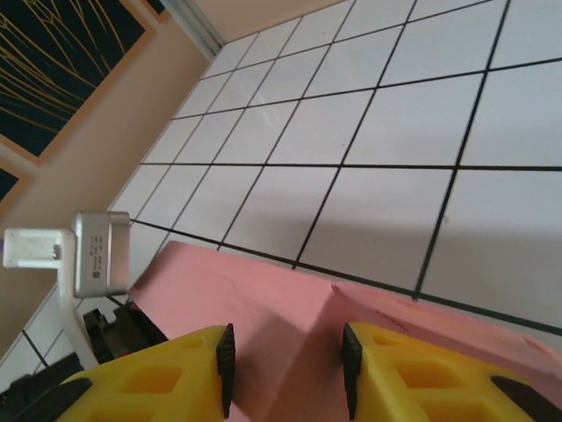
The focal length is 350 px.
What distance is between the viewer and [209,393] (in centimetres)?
6.8

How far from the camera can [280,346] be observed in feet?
0.289

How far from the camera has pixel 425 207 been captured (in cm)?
24.7

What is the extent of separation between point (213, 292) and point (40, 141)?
0.567m

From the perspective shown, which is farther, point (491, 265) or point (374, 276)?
point (374, 276)

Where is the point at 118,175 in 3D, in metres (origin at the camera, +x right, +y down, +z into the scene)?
(-0.292, -0.071, 0.624)

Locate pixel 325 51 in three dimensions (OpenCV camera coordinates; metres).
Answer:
(0.058, -0.212, 0.449)

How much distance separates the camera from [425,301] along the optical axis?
0.213 meters

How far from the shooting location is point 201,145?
0.500m

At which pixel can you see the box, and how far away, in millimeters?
[338,295], 92 millimeters

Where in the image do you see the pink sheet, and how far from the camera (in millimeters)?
(263,299), 106 millimeters

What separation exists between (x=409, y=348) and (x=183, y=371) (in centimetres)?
4.7

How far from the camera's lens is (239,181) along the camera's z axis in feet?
1.296

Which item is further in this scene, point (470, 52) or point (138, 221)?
point (138, 221)

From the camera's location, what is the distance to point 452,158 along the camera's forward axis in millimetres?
257

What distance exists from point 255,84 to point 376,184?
0.993 feet

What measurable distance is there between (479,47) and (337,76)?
148 mm

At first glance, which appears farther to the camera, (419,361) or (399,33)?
(399,33)

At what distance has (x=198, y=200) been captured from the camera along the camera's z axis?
1.384 feet
